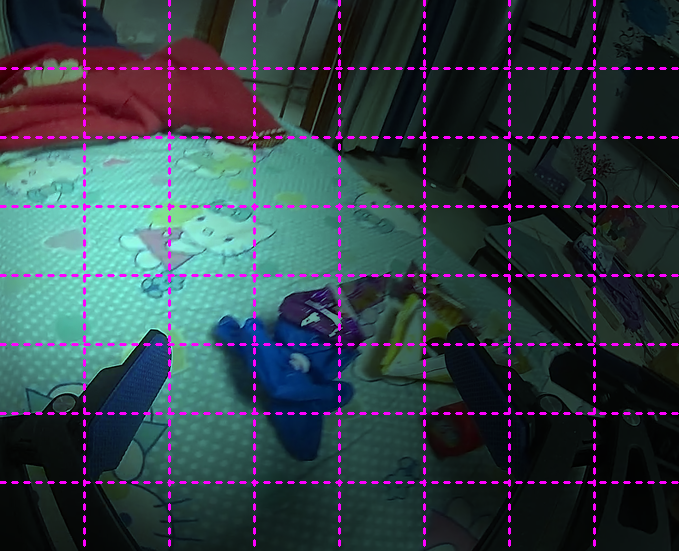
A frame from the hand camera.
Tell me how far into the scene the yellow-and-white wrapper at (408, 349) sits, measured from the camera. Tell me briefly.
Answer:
Looks like 217 mm.
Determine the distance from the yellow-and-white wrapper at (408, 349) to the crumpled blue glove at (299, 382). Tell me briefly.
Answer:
It comes to 86 mm.
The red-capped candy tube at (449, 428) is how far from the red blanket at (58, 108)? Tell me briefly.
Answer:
About 455 mm, straight-line.
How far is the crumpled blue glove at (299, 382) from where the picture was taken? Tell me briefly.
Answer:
Roughly 162 mm.
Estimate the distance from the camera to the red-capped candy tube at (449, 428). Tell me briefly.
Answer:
Somewhere near 179 mm.
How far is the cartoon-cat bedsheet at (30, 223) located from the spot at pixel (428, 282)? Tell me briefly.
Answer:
334 mm
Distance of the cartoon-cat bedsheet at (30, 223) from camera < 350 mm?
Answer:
yes
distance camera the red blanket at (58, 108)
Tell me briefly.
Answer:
Somewhere near 233 mm.
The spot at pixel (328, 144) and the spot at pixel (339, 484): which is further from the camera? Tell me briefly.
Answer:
The spot at pixel (328, 144) is the more distant one.
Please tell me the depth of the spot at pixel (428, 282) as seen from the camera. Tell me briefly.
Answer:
Roughly 283 mm from the viewpoint.
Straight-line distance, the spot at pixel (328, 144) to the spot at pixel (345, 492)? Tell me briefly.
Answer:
Roughly 2144 mm in a straight line.
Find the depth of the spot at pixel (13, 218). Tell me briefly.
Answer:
It's roughly 171 mm from the lens.
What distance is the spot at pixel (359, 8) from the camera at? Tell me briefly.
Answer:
Roughly 1551 mm.
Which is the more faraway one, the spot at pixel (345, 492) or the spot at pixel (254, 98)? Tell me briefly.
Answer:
Farther: the spot at pixel (254, 98)
